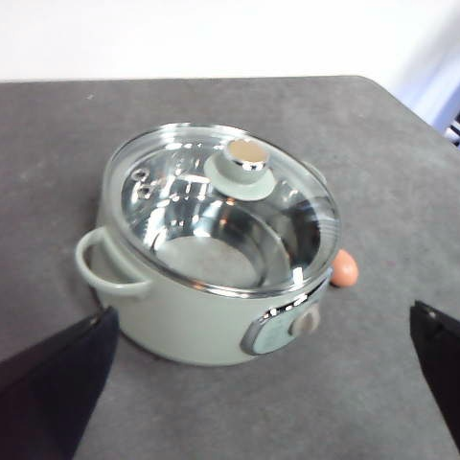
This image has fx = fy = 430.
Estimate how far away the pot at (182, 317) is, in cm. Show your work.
True size ~ 22.4 cm
Edge pixels: (99, 204), (326, 290)
Apparent size = sqrt((326 - 99)**2 + (290 - 204)**2) = 243 px
Distance from the camera = focal length * true size / apparent size = 430 * 22.4 / 243 = 39.6 cm
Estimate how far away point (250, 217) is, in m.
0.549
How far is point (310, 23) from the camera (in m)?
0.940
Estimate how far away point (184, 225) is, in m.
0.541
